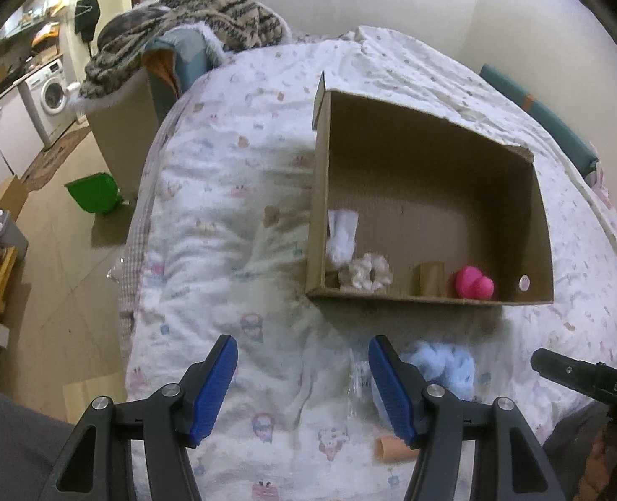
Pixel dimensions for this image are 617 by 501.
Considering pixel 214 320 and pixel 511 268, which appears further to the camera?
pixel 511 268

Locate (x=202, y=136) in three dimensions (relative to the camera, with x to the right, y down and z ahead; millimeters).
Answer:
(-153, -169, 329)

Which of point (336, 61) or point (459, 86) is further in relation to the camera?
point (459, 86)

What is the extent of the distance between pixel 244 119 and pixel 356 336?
1.265 ft

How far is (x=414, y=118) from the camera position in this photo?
0.733ft

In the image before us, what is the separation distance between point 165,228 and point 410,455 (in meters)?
0.347

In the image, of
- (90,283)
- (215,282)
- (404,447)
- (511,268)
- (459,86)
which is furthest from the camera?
(459,86)

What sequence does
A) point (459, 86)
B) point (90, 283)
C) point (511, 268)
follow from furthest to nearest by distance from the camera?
1. point (459, 86)
2. point (90, 283)
3. point (511, 268)

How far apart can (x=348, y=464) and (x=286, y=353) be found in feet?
0.384

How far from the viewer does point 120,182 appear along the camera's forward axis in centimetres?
77.0

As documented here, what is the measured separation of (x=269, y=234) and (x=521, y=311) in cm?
36.8

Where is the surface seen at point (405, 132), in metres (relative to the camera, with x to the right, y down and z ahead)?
(0.106, -0.130, 0.248)

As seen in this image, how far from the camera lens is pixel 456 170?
29.4 cm

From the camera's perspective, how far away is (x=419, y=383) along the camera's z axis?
75mm

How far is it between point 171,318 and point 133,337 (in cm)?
5.7

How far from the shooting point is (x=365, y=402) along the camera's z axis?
0.655 feet

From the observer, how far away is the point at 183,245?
259 mm

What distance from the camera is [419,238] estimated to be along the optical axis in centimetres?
29.1

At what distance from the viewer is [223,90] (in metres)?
0.393

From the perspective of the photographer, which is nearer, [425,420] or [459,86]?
[425,420]

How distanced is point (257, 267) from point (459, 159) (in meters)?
0.277

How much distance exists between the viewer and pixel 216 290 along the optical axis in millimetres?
238

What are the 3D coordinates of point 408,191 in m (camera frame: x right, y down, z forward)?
(0.127, -0.077, 0.306)
